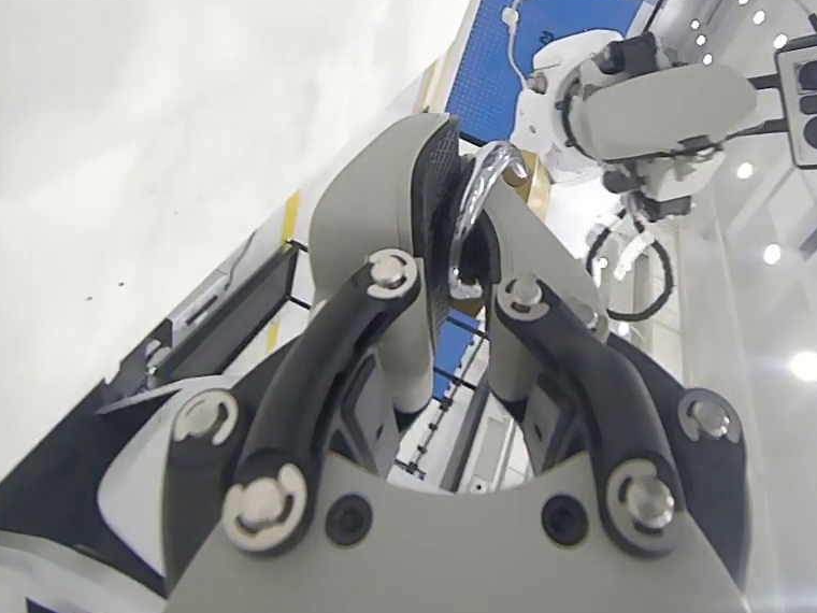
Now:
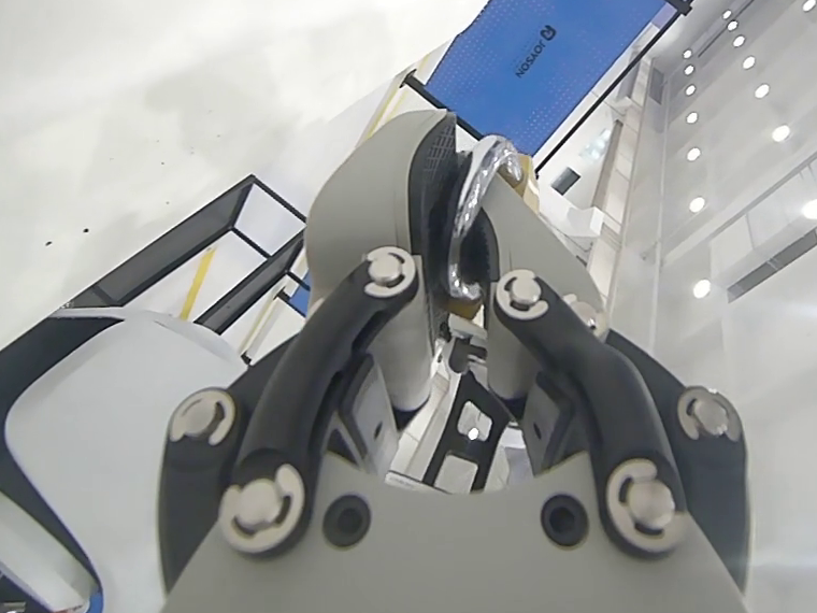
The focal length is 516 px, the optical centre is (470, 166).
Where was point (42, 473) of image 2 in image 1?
[140, 538]
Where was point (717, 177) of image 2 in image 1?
[759, 138]
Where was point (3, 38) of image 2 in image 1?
[2, 106]
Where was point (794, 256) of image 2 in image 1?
out of view
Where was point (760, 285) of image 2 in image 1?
out of view
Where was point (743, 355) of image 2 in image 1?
out of view
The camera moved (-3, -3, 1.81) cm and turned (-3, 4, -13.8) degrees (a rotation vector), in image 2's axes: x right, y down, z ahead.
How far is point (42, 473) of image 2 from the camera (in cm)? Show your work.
Same point in image 1: (140, 538)
Lens distortion: too large to triangulate
Depth by eye ≈ 37.6 cm
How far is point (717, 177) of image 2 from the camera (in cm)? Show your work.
Same point in image 1: (759, 138)
Lens distortion: small
With the camera's turn undone = (759, 138) rotated by (3, -4, 13.8) degrees = (715, 176)
Parallax in x = 715 − 717 = -2 px, too small to triangulate
Depth by eye ≈ 1106.1 cm
